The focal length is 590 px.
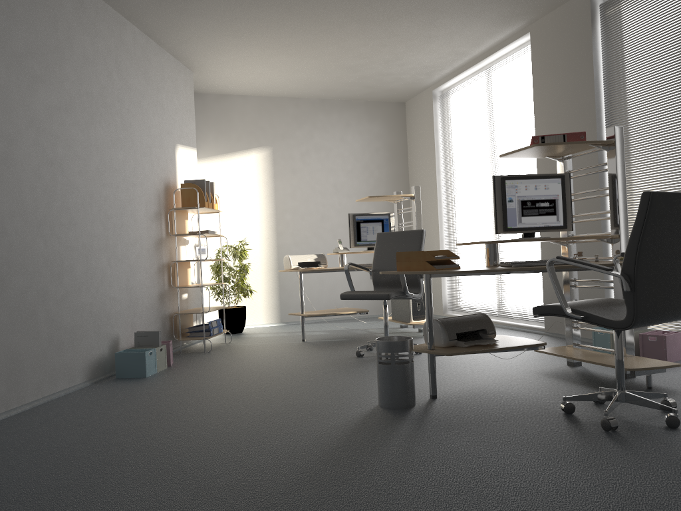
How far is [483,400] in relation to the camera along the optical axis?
329 cm

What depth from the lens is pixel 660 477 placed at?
6.83 ft

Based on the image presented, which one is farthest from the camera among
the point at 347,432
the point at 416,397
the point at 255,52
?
the point at 255,52

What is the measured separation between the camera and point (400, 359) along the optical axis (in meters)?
3.37

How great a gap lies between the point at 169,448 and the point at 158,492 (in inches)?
20.8

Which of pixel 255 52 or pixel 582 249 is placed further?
pixel 255 52

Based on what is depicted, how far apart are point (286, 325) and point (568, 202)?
4.51 meters

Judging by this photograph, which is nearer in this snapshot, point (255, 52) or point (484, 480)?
point (484, 480)

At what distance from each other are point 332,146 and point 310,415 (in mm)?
5377

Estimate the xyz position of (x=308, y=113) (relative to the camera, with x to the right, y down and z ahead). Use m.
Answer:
(-0.43, -1.90, 7.88)

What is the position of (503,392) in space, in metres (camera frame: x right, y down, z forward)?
(0.95, 0.80, 3.43)

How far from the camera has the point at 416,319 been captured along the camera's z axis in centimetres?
600

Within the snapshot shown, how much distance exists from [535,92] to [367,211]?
303 cm

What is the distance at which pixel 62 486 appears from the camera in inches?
89.3

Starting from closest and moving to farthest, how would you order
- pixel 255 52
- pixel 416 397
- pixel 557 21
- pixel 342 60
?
pixel 416 397 → pixel 557 21 → pixel 255 52 → pixel 342 60

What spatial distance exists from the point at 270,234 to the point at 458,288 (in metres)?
2.50

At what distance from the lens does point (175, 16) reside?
5122 mm

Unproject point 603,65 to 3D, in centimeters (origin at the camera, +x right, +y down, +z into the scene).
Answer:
(220, -159, 493)

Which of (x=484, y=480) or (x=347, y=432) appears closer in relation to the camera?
(x=484, y=480)

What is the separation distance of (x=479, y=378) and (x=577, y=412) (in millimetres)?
958

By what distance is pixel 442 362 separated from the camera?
4466 mm

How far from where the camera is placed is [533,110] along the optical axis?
230 inches

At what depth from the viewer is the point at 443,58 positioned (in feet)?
21.5
